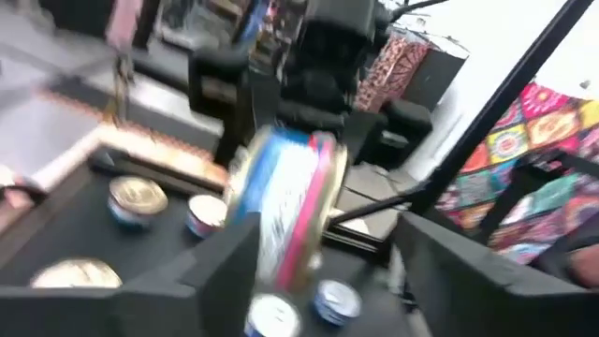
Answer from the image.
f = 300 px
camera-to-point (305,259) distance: 0.13 metres
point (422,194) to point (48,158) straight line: 1.93 metres
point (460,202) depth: 2.78 metres
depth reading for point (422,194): 0.72 metres
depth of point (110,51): 3.21 metres
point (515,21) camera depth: 3.56 metres
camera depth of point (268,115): 0.20 metres
